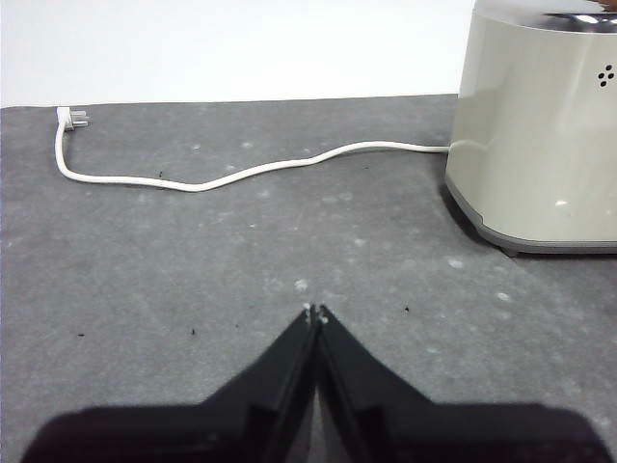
**Question:** the depth at the spot at pixel (505, 286)? (in centimetres) A rough figure will do.
**Answer:** 32

**Question:** Please tell me the depth of the spot at pixel (261, 40) as seen from the camera. (in centimetres) A rough figure will do.
**Answer:** 69

**Question:** Work out which of the spot at pixel (366, 238) and the spot at pixel (321, 133) is closer to the camera.
**Answer:** spot at pixel (366, 238)

**Question:** I'm trying to tell which is farther from the camera, the spot at pixel (103, 222) or the spot at pixel (142, 57).
**Answer:** spot at pixel (142, 57)

**Question:** Say how far the spot at pixel (118, 285) is from the spot at pixel (505, 286). (in centimetres) A rough figure will do.
**Answer:** 29

**Question:** Please report the distance between the lens and the spot at pixel (118, 285). (in centimetres) A rough figure will do.
**Answer:** 33

**Question:** Could you tell me how far apart the spot at pixel (142, 57) and the spot at pixel (103, 222) really are? (in centimetres) A rough figure will do.
**Answer:** 39

